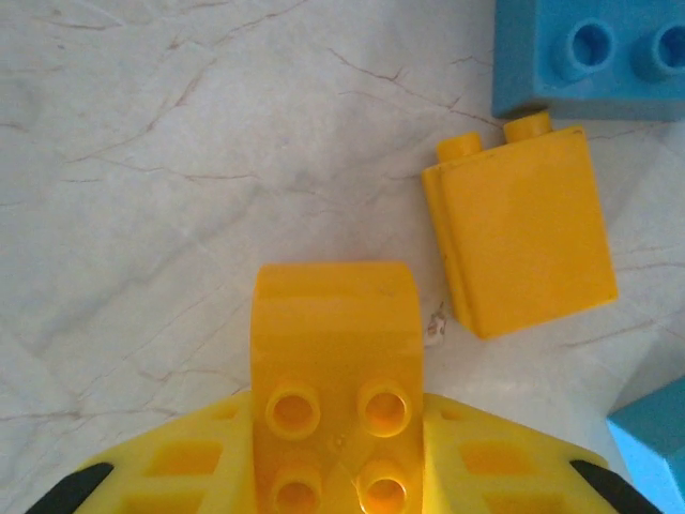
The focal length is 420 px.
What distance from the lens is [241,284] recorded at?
0.324ft

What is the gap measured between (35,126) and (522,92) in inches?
4.11

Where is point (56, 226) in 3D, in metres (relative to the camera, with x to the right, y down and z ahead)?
(-0.064, -0.007, 0.095)

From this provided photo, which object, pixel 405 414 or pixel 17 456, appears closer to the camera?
pixel 405 414

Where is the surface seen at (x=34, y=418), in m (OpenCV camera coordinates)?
(-0.072, 0.038, 0.099)

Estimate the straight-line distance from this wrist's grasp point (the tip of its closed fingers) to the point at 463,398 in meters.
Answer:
0.034

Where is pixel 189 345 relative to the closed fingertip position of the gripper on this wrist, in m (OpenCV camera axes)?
(-0.036, -0.015, 0.007)

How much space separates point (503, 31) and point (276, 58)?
5.0 centimetres

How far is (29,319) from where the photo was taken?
0.318 ft

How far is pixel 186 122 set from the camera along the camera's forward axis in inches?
3.71

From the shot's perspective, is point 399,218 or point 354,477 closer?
point 354,477

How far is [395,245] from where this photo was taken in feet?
0.328

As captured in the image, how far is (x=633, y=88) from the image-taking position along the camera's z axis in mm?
79

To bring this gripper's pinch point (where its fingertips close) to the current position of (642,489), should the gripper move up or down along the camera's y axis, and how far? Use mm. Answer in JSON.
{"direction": "down", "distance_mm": 24}

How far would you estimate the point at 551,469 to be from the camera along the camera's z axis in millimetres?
60

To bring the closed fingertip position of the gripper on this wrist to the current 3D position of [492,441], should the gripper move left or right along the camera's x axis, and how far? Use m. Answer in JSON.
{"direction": "right", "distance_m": 0.025}

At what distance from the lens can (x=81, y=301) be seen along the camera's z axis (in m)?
0.097

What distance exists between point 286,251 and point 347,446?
1.75 inches

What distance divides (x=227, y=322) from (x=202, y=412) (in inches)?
0.98

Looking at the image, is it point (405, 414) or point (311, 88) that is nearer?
point (405, 414)

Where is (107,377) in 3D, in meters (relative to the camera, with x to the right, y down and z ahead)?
(-0.055, 0.028, 0.099)

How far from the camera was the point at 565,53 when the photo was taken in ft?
0.243

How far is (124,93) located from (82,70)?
10 millimetres

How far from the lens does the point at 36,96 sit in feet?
0.301

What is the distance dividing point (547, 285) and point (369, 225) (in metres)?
0.040
